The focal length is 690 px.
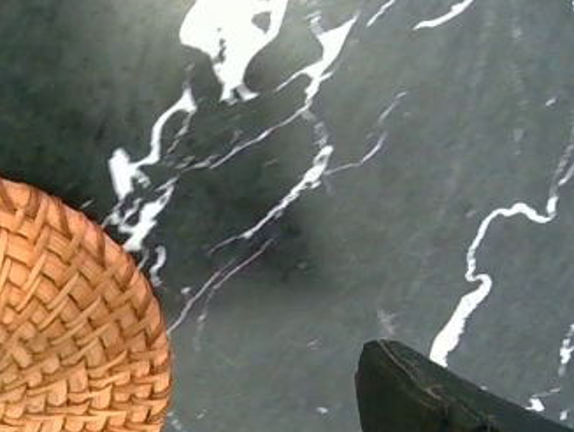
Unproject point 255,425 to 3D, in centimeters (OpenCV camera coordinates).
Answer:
(-0.8, 5.6, 18.0)

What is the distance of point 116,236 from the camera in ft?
0.488

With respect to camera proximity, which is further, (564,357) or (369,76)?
(564,357)

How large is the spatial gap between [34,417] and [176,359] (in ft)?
0.119

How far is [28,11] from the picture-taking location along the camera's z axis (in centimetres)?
12.7

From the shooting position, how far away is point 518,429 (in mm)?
94

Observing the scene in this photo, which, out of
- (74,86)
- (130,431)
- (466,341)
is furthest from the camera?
(466,341)

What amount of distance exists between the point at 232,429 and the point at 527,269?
0.284 ft

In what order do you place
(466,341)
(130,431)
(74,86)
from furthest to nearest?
(466,341)
(130,431)
(74,86)

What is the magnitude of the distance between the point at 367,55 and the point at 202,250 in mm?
55

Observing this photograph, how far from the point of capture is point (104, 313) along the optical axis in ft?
0.485

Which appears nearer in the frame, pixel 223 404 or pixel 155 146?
pixel 155 146

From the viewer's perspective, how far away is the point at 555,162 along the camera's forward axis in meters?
0.175

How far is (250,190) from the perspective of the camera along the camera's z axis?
154mm

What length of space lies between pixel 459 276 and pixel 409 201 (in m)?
0.027

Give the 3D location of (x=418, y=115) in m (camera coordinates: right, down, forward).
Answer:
(0.028, -0.022, 0.159)

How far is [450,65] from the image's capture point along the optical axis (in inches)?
6.19

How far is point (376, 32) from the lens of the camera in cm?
15.0

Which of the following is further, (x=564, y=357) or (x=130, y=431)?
(x=564, y=357)

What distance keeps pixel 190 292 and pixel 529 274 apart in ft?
0.290

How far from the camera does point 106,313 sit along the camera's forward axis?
0.486 feet

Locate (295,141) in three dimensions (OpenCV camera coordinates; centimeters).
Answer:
(0.2, -1.6, 15.3)

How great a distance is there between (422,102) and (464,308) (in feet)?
0.189
